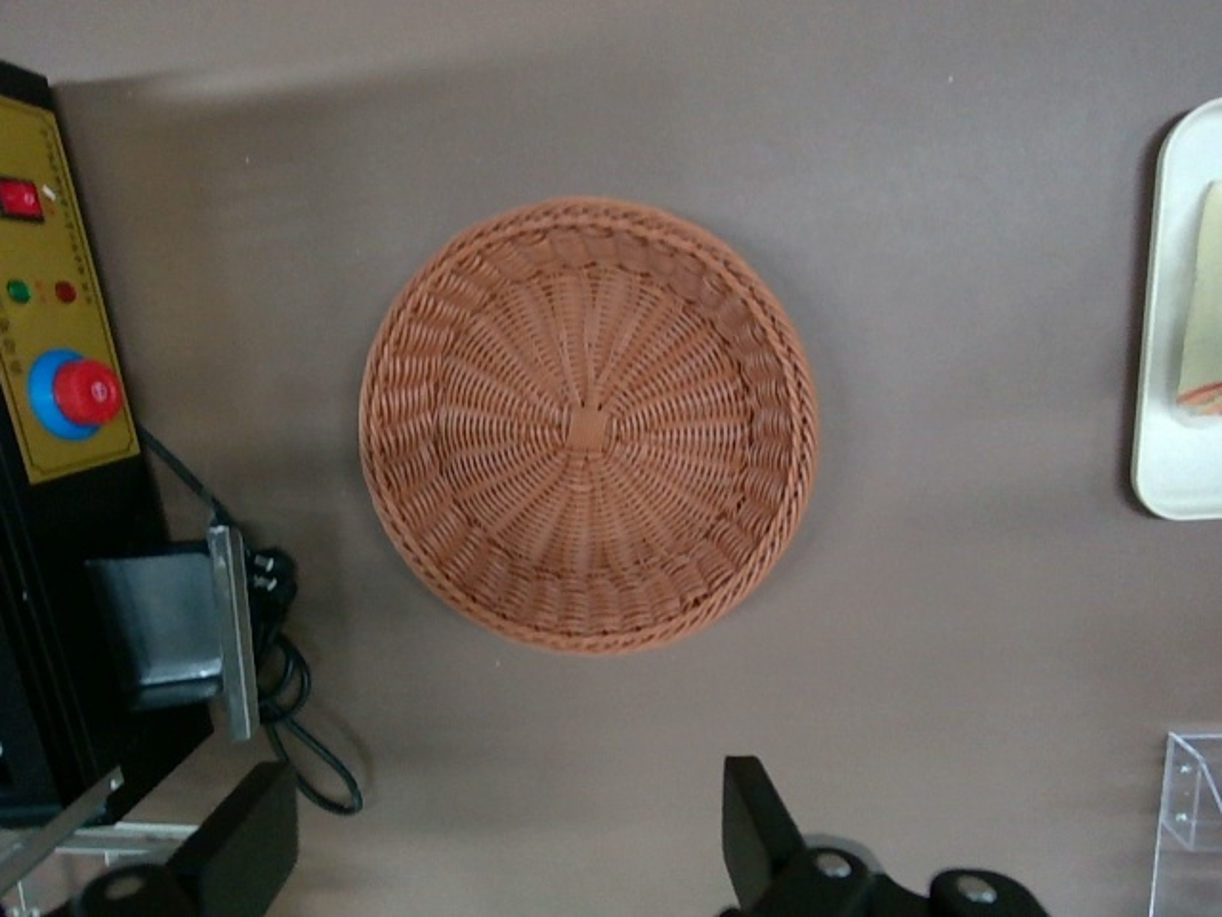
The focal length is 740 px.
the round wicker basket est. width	288 mm
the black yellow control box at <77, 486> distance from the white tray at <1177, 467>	725 mm
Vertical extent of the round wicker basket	58 mm
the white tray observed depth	497 mm
